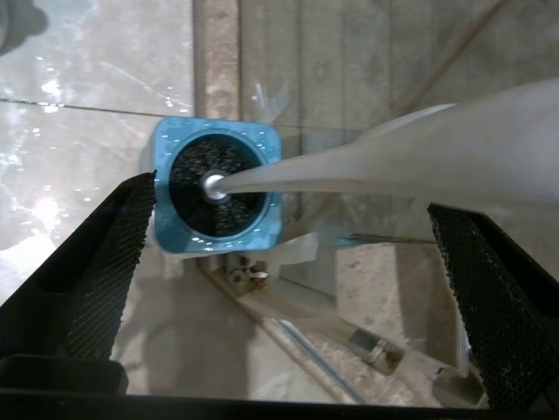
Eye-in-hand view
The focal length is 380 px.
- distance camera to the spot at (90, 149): 40cm
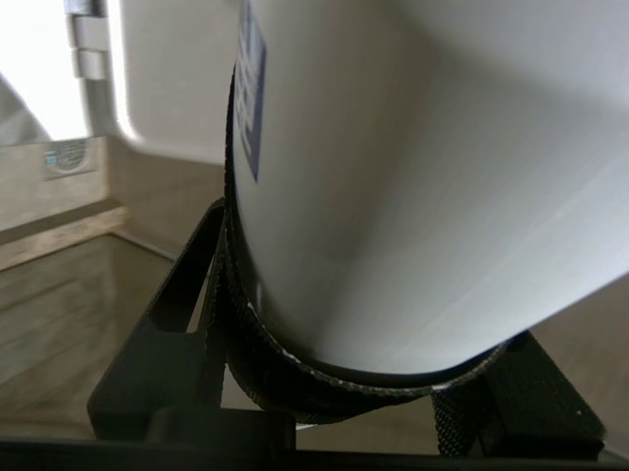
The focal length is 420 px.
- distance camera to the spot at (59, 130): 32cm
